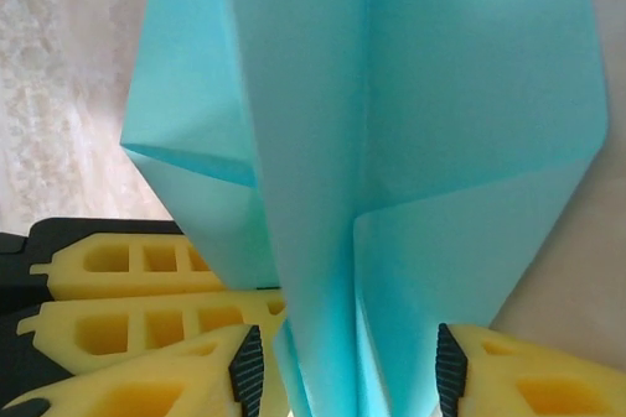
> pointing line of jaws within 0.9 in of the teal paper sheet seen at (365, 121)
No.
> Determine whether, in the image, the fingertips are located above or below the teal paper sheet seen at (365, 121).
Below.
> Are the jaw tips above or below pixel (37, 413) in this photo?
Above.
